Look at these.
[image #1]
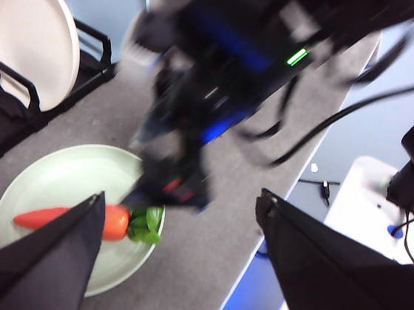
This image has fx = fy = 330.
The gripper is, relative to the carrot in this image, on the right.
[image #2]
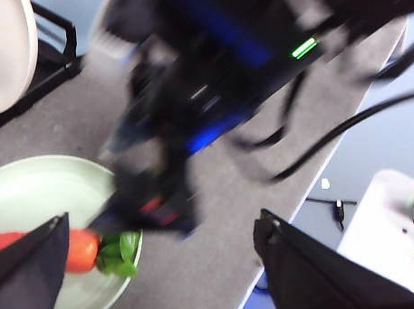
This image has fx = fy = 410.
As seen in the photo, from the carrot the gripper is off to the right.
